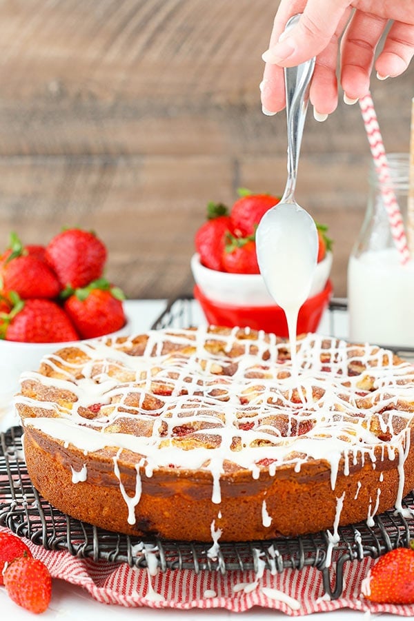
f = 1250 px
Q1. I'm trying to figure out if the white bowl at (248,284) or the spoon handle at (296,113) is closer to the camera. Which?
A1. The spoon handle is closest.

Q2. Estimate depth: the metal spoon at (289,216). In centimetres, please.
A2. It's about 72.4 centimetres away.

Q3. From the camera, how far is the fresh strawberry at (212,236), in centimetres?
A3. 89.1 centimetres.

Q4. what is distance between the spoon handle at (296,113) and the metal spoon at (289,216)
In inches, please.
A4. They're about 2.4 inches apart.

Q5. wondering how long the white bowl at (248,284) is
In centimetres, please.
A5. I'd say 9.0 centimetres.

